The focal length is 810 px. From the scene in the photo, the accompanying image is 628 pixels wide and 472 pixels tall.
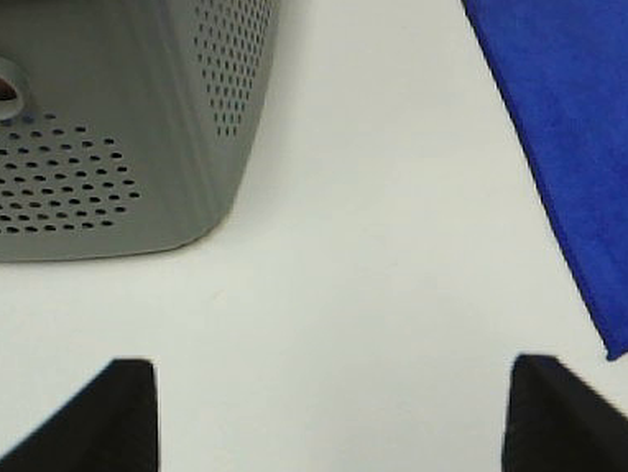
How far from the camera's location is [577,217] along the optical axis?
0.446 metres

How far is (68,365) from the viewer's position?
0.430m

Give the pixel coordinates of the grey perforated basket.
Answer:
[135, 138]

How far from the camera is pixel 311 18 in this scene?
1.936 ft

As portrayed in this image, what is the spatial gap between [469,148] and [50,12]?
0.264 meters

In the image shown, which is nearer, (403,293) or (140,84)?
(140,84)

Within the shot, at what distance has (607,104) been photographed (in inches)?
19.58

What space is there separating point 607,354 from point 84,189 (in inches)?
10.70

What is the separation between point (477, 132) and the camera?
1.636 feet

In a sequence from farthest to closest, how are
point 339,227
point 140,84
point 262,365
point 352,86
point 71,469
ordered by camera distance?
point 352,86 → point 339,227 → point 262,365 → point 140,84 → point 71,469

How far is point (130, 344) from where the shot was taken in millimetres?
433

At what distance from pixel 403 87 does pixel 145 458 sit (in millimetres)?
445

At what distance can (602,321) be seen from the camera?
0.406 m

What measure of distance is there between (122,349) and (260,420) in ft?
0.287

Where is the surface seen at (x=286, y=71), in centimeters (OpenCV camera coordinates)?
(-1.9, -11.4, 55.6)

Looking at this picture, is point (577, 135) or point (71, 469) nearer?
point (71, 469)

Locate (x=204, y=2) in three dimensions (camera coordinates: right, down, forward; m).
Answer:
(-0.054, -0.115, 0.397)

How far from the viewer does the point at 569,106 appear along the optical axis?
19.68 inches
